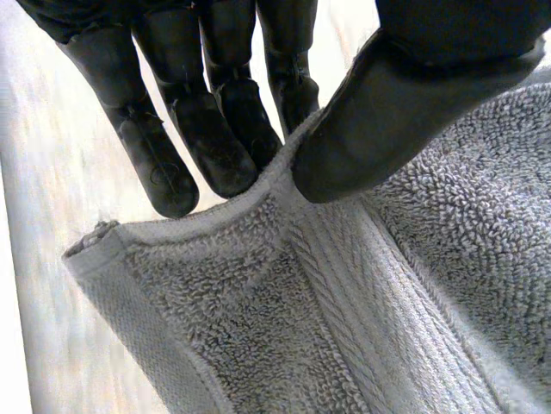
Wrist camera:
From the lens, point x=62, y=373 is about 17.9 inches away.
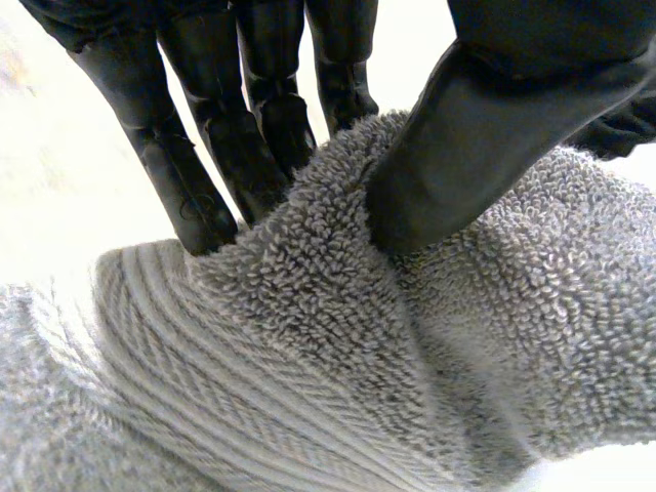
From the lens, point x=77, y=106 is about 22.2 inches away.
